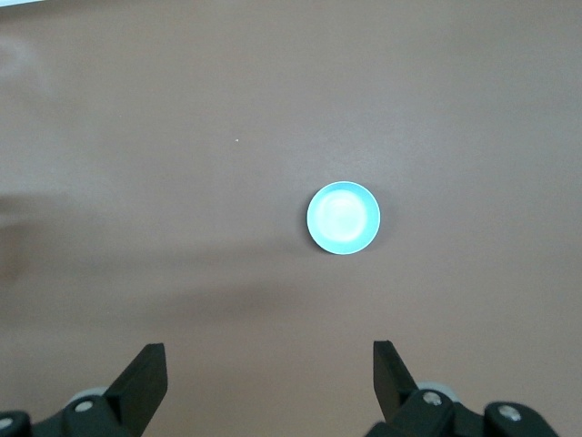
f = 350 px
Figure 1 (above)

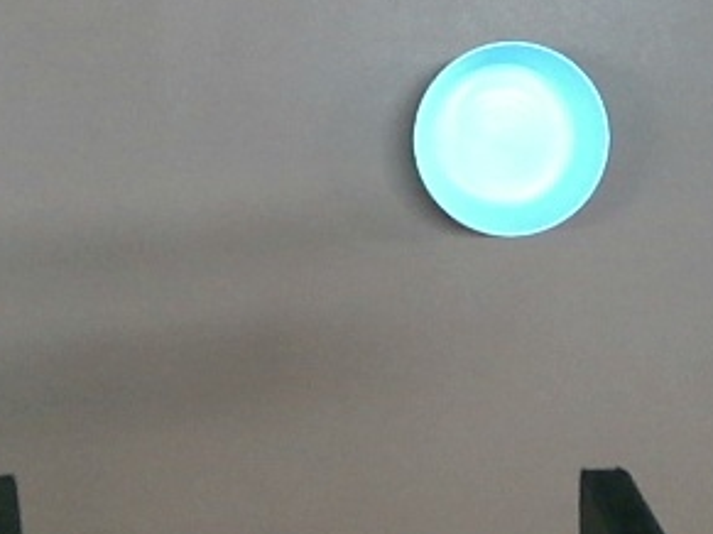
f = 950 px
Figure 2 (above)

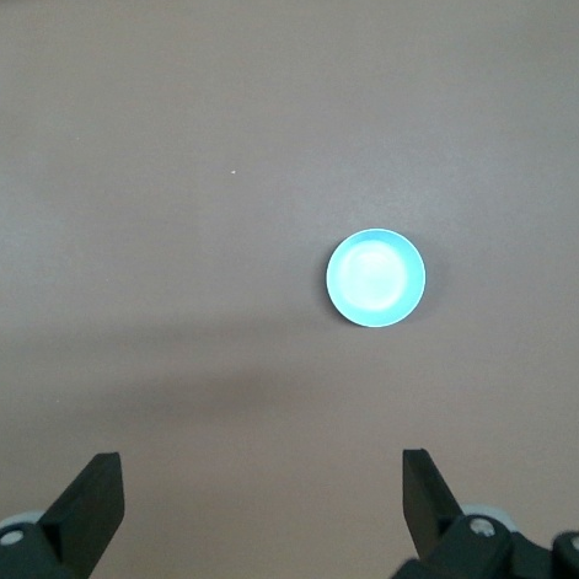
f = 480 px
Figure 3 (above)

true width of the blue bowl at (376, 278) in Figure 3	5.0 inches
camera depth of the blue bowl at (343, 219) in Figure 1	24.3 inches
